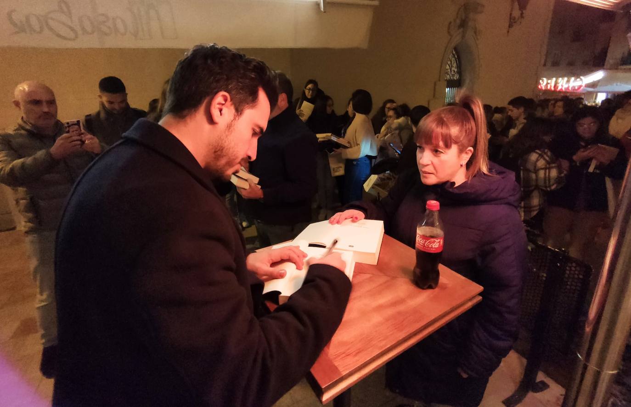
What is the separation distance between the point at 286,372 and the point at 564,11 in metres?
5.45

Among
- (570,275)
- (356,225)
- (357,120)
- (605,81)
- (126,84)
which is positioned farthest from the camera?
(126,84)

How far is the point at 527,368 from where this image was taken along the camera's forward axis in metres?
2.08

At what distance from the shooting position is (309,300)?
0.86 meters

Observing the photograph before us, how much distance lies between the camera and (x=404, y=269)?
125 centimetres

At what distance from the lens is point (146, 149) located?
0.72m

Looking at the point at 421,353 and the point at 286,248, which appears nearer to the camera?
the point at 286,248

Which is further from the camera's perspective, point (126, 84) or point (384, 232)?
point (126, 84)

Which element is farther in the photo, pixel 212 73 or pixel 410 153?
pixel 410 153

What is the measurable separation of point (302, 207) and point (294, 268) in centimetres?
132

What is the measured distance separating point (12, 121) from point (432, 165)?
536cm

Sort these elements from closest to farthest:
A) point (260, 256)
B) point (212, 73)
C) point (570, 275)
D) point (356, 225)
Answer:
point (212, 73)
point (260, 256)
point (356, 225)
point (570, 275)

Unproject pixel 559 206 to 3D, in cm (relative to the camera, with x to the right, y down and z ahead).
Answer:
(202, 3, 278)

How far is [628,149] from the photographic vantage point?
233cm

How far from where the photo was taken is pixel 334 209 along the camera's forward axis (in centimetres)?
454

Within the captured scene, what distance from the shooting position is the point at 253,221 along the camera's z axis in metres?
2.78

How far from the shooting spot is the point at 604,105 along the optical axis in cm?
253

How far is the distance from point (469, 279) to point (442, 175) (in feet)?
1.42

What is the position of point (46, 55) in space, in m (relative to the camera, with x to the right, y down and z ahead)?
(-3.63, -2.00, 4.51)

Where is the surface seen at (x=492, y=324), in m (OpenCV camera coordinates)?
(0.71, 0.49, 1.34)

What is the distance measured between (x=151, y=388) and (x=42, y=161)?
6.45ft

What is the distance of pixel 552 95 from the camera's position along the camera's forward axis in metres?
3.49

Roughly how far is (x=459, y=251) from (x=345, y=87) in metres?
5.90
